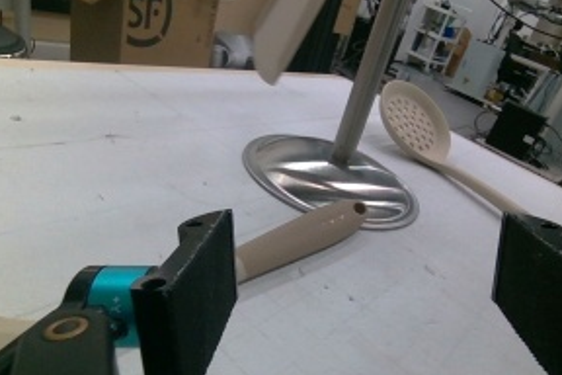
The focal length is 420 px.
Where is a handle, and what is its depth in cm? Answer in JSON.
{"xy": [330, 223], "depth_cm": 25.6}
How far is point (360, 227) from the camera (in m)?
0.290
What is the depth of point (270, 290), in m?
0.210
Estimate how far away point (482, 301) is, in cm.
26.4
